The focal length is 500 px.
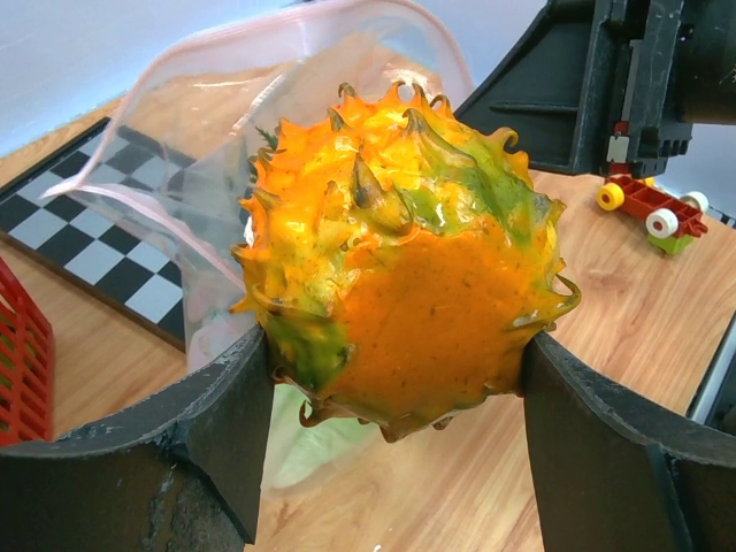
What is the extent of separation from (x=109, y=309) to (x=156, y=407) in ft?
1.38

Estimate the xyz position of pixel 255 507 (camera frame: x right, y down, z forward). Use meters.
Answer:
(-0.027, 0.056, 0.121)

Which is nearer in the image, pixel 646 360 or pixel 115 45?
pixel 646 360

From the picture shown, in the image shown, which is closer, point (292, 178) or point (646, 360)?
point (292, 178)

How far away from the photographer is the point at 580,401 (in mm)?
95

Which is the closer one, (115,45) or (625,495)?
(625,495)

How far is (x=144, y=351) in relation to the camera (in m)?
0.44

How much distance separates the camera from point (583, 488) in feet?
0.31

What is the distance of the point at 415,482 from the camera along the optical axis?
0.37 m

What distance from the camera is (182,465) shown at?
0.267 feet

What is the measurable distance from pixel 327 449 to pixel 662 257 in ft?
1.26

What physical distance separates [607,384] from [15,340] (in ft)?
1.31

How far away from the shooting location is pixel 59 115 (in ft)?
2.03

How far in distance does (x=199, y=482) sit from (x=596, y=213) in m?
0.53

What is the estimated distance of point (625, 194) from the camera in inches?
19.67

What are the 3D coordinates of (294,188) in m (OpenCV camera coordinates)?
(-0.017, -0.021, 0.122)

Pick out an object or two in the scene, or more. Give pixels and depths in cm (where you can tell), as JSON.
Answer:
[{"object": "zip-top bag", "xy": [190, 174]}, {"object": "small red toy car", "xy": [649, 207], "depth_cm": 47.7}]

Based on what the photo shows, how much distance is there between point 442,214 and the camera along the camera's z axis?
11.0 cm
